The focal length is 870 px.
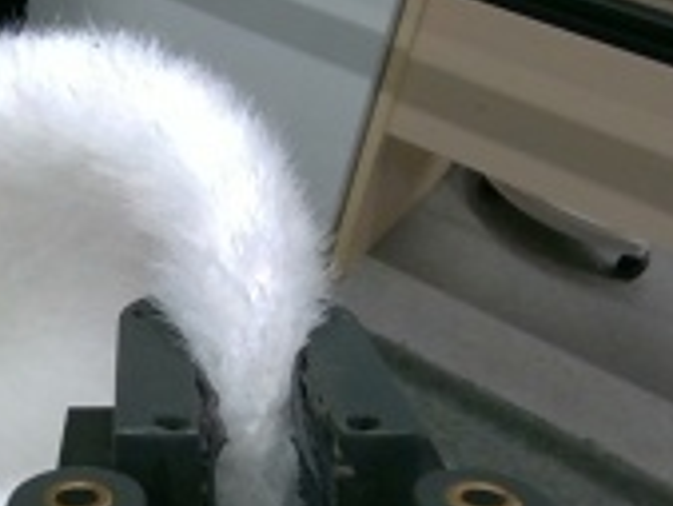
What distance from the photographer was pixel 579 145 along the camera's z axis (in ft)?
4.359

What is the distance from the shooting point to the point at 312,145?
1.512 m

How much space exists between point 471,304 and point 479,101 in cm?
44.1

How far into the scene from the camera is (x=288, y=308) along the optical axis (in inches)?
4.00

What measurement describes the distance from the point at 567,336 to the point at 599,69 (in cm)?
55.1

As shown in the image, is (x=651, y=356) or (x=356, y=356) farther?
(x=651, y=356)

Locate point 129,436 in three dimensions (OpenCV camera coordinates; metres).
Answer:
(-0.019, 0.017, 0.076)

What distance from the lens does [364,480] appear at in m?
0.079

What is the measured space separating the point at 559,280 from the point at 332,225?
19.74 inches

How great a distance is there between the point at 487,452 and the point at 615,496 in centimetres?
18.8

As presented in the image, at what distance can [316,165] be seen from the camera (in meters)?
1.527

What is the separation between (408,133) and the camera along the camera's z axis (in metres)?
1.448

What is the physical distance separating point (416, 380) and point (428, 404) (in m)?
0.053

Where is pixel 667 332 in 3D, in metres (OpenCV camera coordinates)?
(0.592, 0.151, 1.738)

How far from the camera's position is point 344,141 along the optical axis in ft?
4.843

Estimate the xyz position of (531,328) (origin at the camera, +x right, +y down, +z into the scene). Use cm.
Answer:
(33.9, 13.9, 165.1)

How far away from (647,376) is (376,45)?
2.442ft

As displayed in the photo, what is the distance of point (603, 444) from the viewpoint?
1.448 meters

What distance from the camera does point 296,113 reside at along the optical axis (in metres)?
1.494
